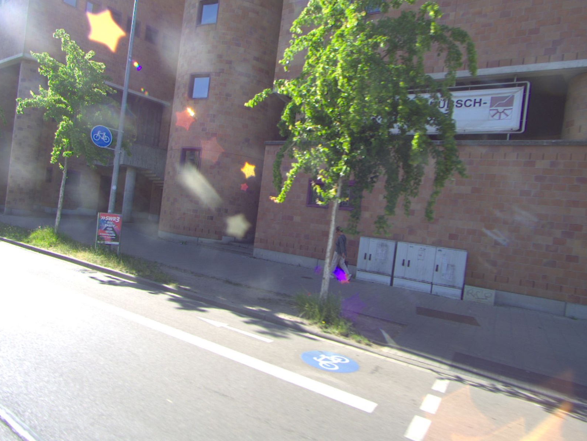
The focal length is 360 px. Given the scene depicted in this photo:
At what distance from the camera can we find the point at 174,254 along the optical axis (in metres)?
12.9

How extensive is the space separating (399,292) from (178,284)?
620cm

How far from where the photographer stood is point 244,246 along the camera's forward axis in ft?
52.5

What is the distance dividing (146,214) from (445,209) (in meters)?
23.4

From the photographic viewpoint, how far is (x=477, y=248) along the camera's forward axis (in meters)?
10.9

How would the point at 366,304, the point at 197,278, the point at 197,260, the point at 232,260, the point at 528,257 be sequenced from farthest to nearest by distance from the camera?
the point at 232,260 > the point at 197,260 > the point at 528,257 > the point at 197,278 > the point at 366,304

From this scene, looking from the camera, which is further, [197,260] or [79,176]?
[79,176]

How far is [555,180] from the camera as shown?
10135mm

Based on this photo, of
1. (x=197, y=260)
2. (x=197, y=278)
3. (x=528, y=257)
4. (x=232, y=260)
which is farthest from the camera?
(x=232, y=260)

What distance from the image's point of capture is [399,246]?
11.5m

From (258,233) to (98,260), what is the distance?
6198mm

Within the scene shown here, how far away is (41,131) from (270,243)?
16.1 m

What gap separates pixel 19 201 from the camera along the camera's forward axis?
1969 centimetres

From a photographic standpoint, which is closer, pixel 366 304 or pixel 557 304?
pixel 366 304

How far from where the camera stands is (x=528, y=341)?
6838 mm

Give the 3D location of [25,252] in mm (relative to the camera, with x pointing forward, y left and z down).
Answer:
(10081, 7707, 882)

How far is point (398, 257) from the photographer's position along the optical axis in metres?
11.5

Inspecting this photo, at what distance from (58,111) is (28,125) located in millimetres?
11005

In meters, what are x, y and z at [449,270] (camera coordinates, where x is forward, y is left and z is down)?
(10.78, -4.55, 1.41)

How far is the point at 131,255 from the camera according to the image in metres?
11.4

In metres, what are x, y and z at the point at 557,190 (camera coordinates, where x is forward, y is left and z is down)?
(10.12, -7.12, -0.76)

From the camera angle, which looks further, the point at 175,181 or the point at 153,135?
the point at 153,135

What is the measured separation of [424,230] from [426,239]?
0.91 ft
